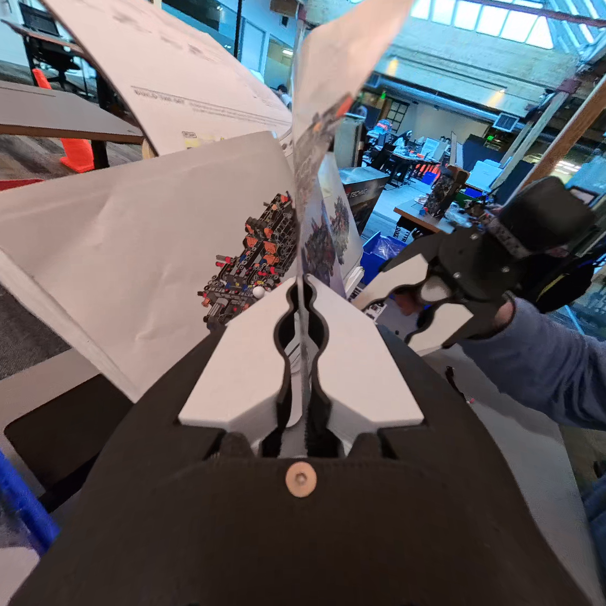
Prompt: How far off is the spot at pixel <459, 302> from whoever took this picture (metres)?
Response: It's about 0.235 m away.

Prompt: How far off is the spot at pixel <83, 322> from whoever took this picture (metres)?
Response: It's about 0.140 m away.

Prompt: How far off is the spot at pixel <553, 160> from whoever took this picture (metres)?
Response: It's about 2.995 m away.

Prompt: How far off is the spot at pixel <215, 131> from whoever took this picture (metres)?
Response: It's about 0.231 m away.

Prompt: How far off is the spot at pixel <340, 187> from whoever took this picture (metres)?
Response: It's about 0.459 m away.

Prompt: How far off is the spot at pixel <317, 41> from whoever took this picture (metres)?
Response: It's about 0.100 m away.

